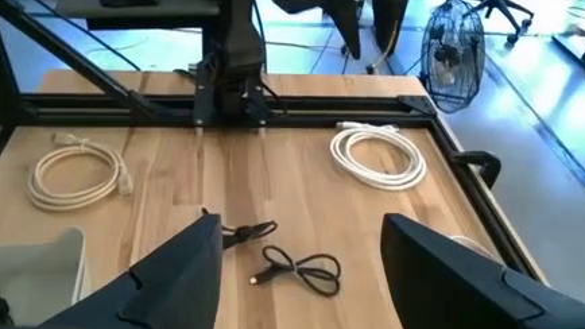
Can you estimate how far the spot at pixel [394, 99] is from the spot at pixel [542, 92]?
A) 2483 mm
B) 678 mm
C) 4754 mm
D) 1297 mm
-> A) 2483 mm
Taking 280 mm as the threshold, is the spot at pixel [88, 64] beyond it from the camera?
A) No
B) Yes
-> B) Yes
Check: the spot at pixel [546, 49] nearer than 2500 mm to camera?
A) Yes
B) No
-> B) No
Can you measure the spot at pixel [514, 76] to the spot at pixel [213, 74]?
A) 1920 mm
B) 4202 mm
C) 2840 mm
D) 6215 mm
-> C) 2840 mm
